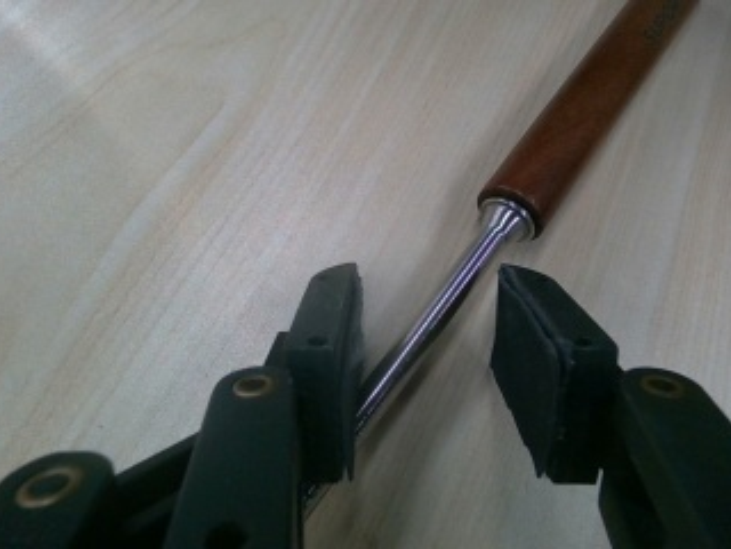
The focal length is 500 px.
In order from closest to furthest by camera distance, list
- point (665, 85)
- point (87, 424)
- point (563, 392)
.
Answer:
point (563, 392)
point (87, 424)
point (665, 85)

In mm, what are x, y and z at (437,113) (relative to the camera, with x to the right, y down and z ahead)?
(20, -45, 137)

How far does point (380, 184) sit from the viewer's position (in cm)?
12.7

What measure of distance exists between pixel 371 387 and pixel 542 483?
0.04m

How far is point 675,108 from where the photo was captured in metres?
0.15

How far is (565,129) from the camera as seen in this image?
115 mm

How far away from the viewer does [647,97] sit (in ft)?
0.48

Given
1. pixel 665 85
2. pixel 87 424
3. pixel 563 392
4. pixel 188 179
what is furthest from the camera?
pixel 665 85

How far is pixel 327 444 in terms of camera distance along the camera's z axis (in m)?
0.07

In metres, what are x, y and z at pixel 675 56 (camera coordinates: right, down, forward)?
(0.099, -0.070, 0.155)

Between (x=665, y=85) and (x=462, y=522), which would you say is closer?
(x=462, y=522)

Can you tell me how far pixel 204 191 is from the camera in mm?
122

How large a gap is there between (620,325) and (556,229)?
0.094 ft

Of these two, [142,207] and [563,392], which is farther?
[142,207]

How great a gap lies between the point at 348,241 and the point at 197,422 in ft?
0.17

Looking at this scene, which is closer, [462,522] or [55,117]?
[462,522]

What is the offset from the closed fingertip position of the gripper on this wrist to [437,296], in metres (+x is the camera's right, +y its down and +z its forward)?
(0.003, -0.001, 0.003)

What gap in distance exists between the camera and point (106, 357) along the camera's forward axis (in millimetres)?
106

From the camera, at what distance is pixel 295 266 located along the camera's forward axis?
11.8cm

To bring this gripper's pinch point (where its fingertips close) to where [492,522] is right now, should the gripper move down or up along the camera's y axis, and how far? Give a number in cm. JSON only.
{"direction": "down", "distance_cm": 4.5}

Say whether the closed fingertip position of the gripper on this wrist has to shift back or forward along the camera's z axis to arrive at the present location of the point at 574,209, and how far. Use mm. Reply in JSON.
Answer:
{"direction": "forward", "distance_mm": 19}

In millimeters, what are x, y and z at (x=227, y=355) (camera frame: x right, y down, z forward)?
(-30, 18, 109)

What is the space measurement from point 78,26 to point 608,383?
0.15 metres

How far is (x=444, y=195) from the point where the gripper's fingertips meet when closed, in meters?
0.03

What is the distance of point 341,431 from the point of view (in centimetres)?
6.8

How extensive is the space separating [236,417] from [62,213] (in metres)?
0.09

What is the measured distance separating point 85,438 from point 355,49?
0.390ft
